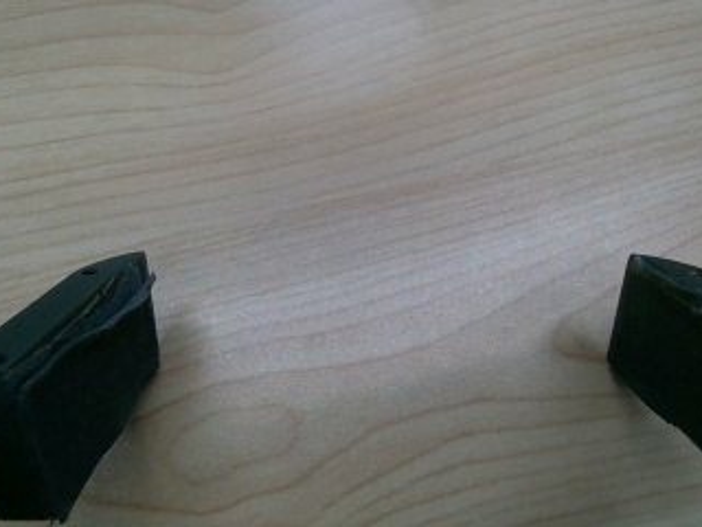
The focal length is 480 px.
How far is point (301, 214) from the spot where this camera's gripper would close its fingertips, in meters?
0.033

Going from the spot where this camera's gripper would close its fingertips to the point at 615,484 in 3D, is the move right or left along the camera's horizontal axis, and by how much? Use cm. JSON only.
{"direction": "right", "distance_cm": 5.1}

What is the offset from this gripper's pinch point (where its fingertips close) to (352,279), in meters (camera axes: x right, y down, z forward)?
(-0.005, -0.003, 0.008)

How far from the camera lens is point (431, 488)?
0.334 feet

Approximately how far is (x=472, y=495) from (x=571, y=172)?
9.1cm

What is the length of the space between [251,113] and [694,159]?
0.426 ft

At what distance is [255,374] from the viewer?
112 mm

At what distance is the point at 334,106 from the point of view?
0.478ft

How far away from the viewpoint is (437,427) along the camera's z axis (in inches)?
4.21

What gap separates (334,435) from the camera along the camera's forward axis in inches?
4.16

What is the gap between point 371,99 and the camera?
0.482 feet

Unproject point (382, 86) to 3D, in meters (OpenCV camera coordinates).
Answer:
(0.010, -0.055, 0.149)

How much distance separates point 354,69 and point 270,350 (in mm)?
93

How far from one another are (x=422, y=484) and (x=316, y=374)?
3.3 centimetres

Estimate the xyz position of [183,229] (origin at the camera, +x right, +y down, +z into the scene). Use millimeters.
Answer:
(-45, -9, 126)

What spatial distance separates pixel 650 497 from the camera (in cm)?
10.2

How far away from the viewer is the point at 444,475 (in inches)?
4.05

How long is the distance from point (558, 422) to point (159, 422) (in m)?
0.090

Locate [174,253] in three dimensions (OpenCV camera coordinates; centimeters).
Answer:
(-4.7, -0.3, 12.3)

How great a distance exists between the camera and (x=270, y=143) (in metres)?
0.139

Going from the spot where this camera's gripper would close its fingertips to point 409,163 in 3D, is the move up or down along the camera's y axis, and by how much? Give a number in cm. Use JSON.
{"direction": "up", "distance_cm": 3.6}

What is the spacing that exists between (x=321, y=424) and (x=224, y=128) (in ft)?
0.295
